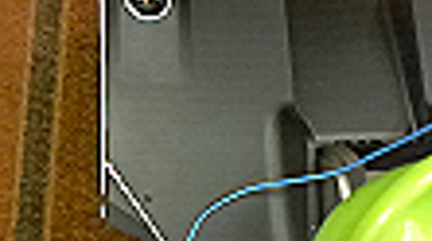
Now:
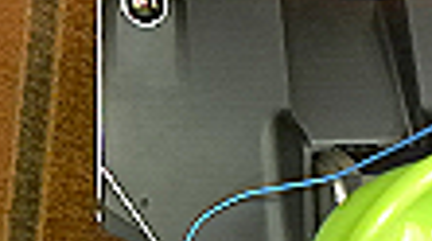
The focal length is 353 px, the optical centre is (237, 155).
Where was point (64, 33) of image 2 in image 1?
[66, 53]
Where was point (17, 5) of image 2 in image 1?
[19, 26]
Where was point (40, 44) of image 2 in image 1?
[43, 64]
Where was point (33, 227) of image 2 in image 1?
out of view
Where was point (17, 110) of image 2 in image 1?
[20, 132]
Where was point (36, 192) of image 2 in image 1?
[40, 213]
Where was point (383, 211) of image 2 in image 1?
on the gripper
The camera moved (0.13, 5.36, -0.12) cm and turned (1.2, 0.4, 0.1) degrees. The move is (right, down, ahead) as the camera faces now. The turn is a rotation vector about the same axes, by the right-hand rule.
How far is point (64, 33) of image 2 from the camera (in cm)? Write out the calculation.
Match in image 1: (66, 53)
Lens distortion: small
Without the rotation = (66, 53) rotated by (-1.2, -0.4, -0.1) degrees = (64, 61)
Shift in y = 61 − 33 = 28 px
Pixels from centre = 61 − 155 = -94 px
Depth = (focal length × move down − pixels from centre × move ahead) / shift = (353 × 5.36 − (-94) × (-0.12)) / 28 = (1892.08 − 11.28) / 28 = 1880.8 / 28 = 67.2 cm
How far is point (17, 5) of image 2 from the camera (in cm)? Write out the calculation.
Match in image 1: (19, 26)
Lens distortion: small
Without the rotation = (19, 26) rotated by (-1.2, -0.4, -0.1) degrees = (17, 34)
Shift in y = 34 − 5 = 29 px
Pixels from centre = 34 − 155 = -121 px
Depth = (focal length × move down − pixels from centre × move ahead) / shift = (353 × 5.36 − (-121) × (-0.12)) / 29 = (1892.08 − 14.52) / 29 = 1877.56 / 29 = 64.7 cm
